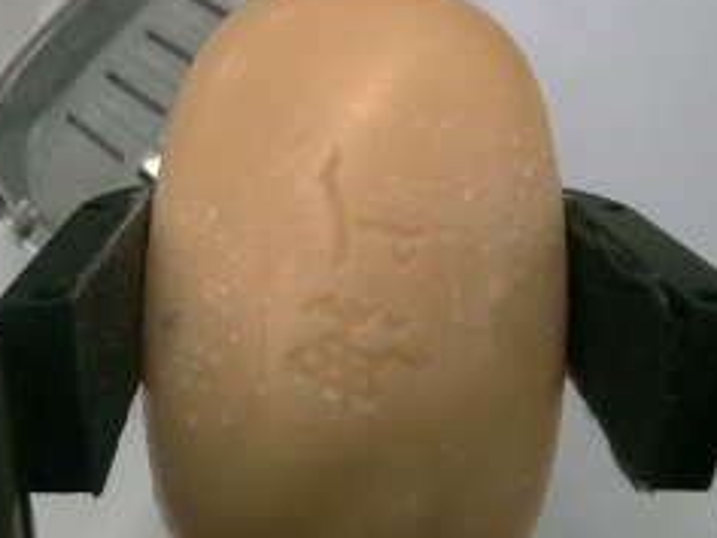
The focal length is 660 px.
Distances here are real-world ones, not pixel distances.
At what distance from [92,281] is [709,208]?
192mm

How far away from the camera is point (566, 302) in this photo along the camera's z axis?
9.4 cm

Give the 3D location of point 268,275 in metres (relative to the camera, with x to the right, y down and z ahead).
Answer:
(-0.010, 0.001, 0.076)

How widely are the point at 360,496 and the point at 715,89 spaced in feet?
0.646

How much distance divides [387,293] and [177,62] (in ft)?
0.399

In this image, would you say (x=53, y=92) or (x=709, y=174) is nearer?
(x=53, y=92)

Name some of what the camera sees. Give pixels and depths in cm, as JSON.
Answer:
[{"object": "grey ribbed dish", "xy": [120, 53], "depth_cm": 17.2}, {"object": "tan soap bar", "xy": [356, 308], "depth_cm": 7.5}]

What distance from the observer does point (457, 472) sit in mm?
77

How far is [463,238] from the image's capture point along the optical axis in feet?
0.258

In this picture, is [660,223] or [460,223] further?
[660,223]

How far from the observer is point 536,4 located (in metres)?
0.219

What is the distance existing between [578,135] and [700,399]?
14.8 centimetres

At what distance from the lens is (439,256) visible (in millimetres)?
77

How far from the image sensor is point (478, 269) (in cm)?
7.9

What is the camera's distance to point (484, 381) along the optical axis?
0.078m

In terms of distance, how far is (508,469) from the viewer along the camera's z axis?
0.081m

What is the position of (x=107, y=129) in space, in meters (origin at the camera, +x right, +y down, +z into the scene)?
(-0.065, -0.036, 0.166)

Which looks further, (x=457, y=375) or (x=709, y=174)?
(x=709, y=174)
